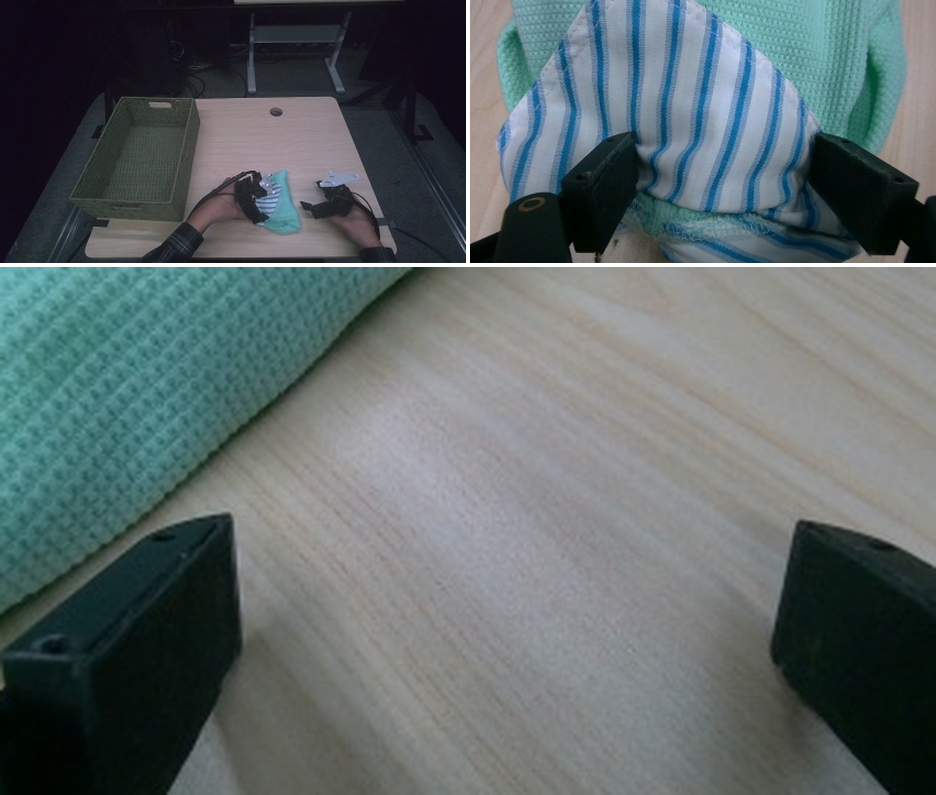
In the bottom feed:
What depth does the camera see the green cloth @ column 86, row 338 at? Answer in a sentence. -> From the look of it, the green cloth @ column 86, row 338 is 96 millimeters from the camera.
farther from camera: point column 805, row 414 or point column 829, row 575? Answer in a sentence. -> Of point column 805, row 414 and point column 829, row 575, the more distant from the viewpoint is point column 805, row 414.
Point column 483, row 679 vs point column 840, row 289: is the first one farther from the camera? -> No.
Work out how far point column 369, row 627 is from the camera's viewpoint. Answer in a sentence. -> Point column 369, row 627 appears at a camera distance of 103 millimeters.
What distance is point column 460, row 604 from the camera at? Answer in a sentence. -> In this image, the depth of point column 460, row 604 is roughly 105 millimeters.
